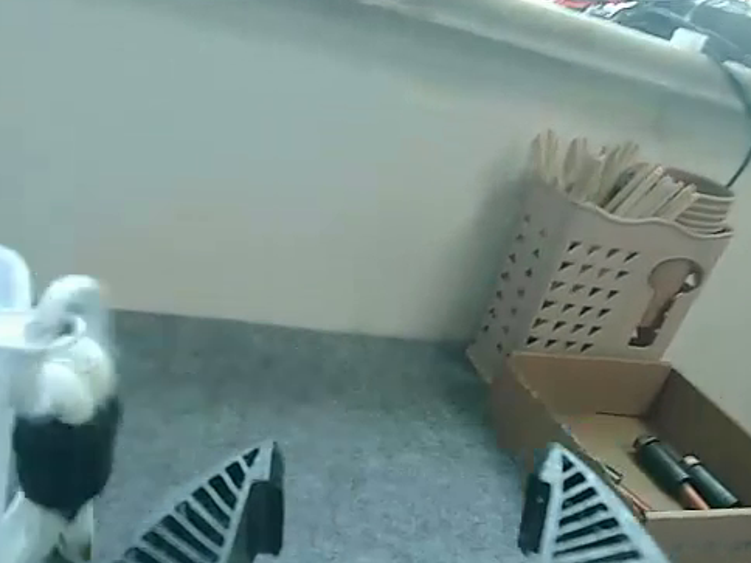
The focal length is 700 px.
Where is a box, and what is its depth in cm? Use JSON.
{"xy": [582, 402], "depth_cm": 55.0}
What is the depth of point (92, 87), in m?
0.417
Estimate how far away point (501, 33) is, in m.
0.456
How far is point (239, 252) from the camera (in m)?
0.500
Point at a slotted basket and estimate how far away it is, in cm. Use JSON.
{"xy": [573, 292], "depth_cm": 50.9}
